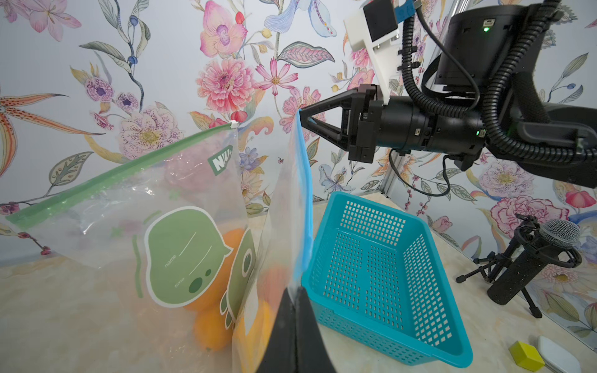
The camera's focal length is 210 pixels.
- Tell me the distance from the camera to the surface at (166, 302).
A) 41.3 cm B) 29.2 cm C) 20.6 cm
- C)
- Check whether the distance from the camera to the surface at (352, 138) exceeds 10 cm.
A) No B) Yes
- B)
- How far away does the surface at (65, 87) sit from the point where this was shot?
A) 74.1 cm B) 33.7 cm
- B)
